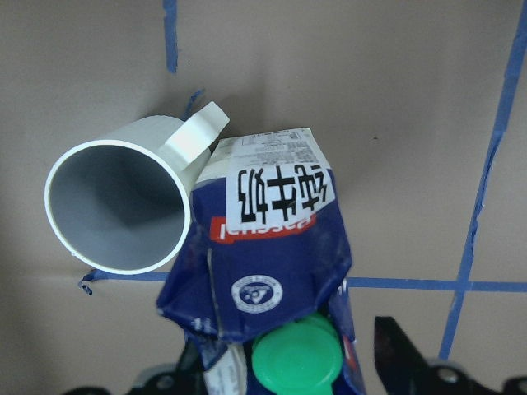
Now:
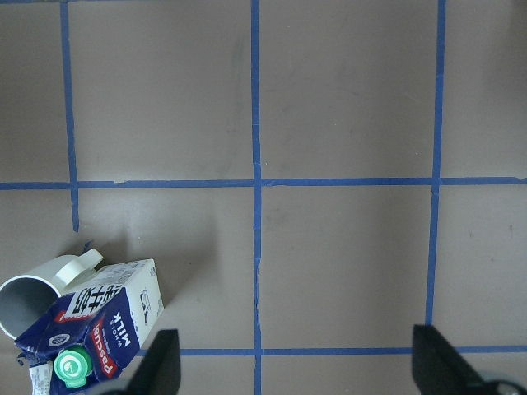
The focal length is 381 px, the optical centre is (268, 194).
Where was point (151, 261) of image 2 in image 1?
[309, 131]
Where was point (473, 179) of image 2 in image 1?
out of view
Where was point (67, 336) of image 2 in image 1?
[272, 284]
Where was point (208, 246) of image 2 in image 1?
[415, 108]
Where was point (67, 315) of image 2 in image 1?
[232, 227]
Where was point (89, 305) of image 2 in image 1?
[273, 206]
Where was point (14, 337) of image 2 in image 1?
[91, 261]
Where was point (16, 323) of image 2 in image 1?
[86, 235]
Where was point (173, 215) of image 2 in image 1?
[358, 43]
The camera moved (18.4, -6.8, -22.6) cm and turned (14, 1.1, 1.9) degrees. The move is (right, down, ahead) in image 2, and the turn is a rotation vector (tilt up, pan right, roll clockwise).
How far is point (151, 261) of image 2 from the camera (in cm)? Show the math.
Match in image 1: (309, 131)
Lens distortion: small
With the camera's turn undone = (309, 131) rotated by (-14, -1.1, -1.9) degrees = (301, 224)
Parallax in x = 301 - 151 = 150 px
Pixels from centre = 301 - 268 = 33 px
Depth = (focal length * move right - pixels from centre * move ahead) / parallax = (381 * 18.4 - 33 * (-22.6)) / 150 = (7010.4 - (-745.8)) / 150 = 7756.2 / 150 = 51.7 cm
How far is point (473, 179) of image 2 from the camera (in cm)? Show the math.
Match in image 1: out of view, so can't triangulate
Depth ≈ 50.8 cm
